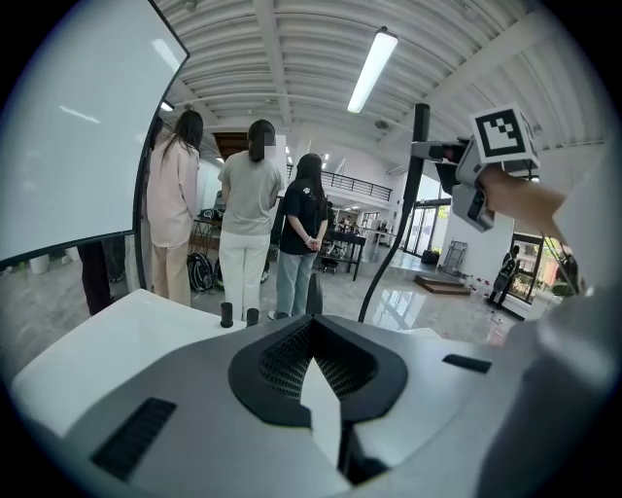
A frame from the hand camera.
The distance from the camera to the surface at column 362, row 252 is 2.55 m.
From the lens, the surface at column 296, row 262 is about 1.12 m away.
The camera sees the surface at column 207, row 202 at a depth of 4.14 m.
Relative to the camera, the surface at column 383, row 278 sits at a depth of 3.04 m.
